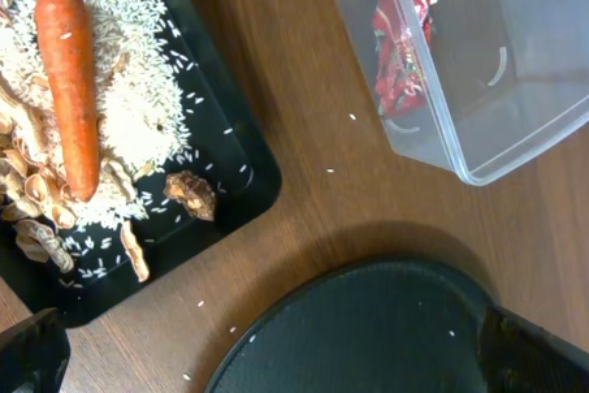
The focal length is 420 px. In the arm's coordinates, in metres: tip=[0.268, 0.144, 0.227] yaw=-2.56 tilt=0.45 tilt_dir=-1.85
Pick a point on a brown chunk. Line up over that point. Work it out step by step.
Brown chunk: at (189, 190)
Going straight down, the gripper lands at: (165, 175)
Gap right in the image: about 0.015 m
Gap up in the image: about -0.010 m
Image right, in the arm's axes = (cos(yaw), sin(yaw)) = (cos(-2.56), sin(-2.56)) = (-0.836, -0.549)
Image up, in the arm's axes = (-sin(yaw), cos(yaw)) = (0.549, -0.836)
Move = gap right * image right + gap up * image up = 0.015 * (-0.836, -0.549) + (-0.010) * (0.549, -0.836) = (-0.018, 0.000) m
Goal = tip + move = (0.268, 0.144) + (-0.018, 0.000) = (0.250, 0.144) m
Distance to move = sqrt((-0.018)^2 + 0.000^2) = 0.018 m
Lined up before moving (within 0.02 m)? 0.018 < 0.02, so yes
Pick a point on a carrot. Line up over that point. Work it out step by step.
Carrot: at (61, 14)
Going straight down, the gripper lands at: (165, 175)
Gap right in the image: about -0.060 m
Gap up in the image: about 0.103 m
Image right, in the arm's axes = (cos(yaw), sin(yaw)) = (cos(-2.56), sin(-2.56)) = (-0.836, -0.549)
Image up, in the arm's axes = (-sin(yaw), cos(yaw)) = (0.549, -0.836)
Move = gap right * image right + gap up * image up = -0.060 * (-0.836, -0.549) + 0.103 * (0.549, -0.836) = (0.107, -0.053) m
Goal = tip + move = (0.268, 0.144) + (0.107, -0.053) = (0.375, 0.091) m
Distance to move = sqrt(0.107^2 + (-0.053)^2) = 0.119 m
Lined up before moving (within 0.02 m)? 0.119 >= 0.02, so no
